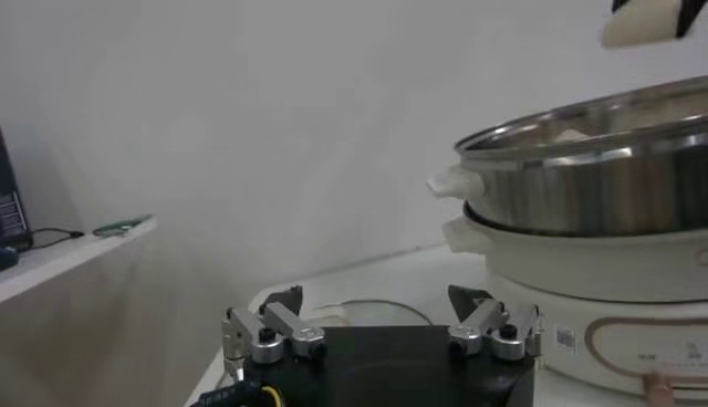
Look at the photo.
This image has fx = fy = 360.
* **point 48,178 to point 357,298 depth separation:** 5.1 in
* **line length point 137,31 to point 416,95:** 20.7 in
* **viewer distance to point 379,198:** 28.1 in
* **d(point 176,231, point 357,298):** 16.2 in
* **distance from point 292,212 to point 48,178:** 19.8 in
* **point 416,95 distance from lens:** 26.3 in
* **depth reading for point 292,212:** 28.6 in
